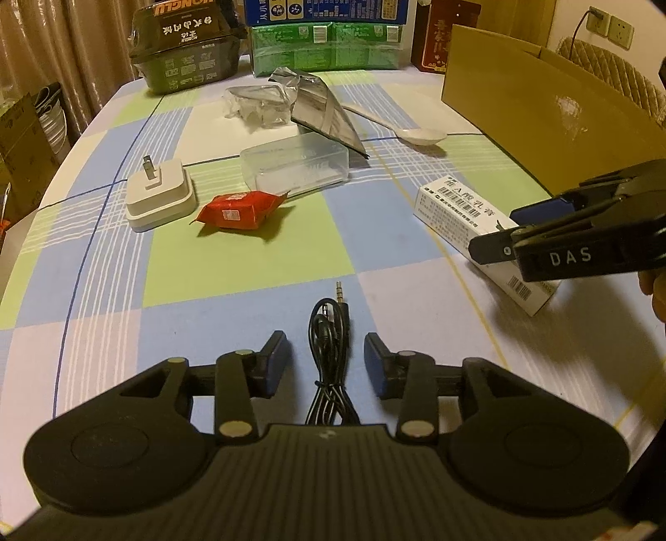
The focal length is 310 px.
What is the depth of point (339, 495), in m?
0.043
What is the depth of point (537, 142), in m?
0.263
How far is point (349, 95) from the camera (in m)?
0.390
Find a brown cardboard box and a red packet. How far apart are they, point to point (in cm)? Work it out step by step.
Brown cardboard box: at (570, 128), depth ~ 21.3 cm
Red packet: at (234, 211), depth ~ 20.7 cm
Offset across the image ~ 31.4 cm
Depth offset = 21.3 - 20.7 = 0.6 cm
Straight-line distance = sqrt(offset across the image**2 + depth offset**2) = sqrt(31.4**2 + 0.6**2) = 31.4 cm
